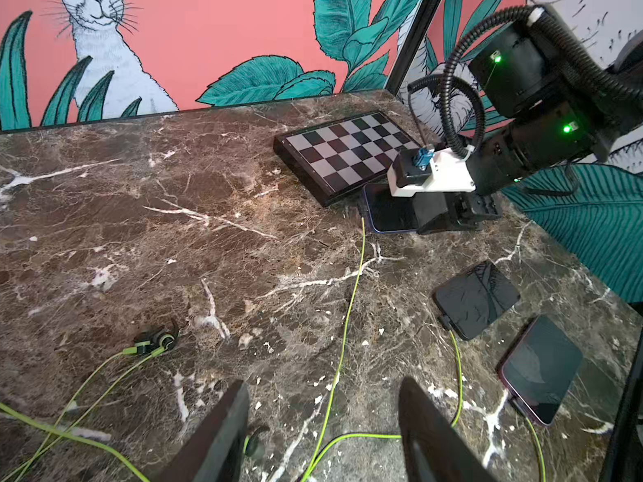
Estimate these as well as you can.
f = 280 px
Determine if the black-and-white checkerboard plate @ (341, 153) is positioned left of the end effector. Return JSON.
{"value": false}
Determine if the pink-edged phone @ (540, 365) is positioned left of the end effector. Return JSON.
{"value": false}
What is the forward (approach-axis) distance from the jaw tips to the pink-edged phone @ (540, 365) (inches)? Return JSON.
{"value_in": 7.5}
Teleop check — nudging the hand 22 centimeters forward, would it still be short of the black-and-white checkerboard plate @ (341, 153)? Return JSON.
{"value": true}
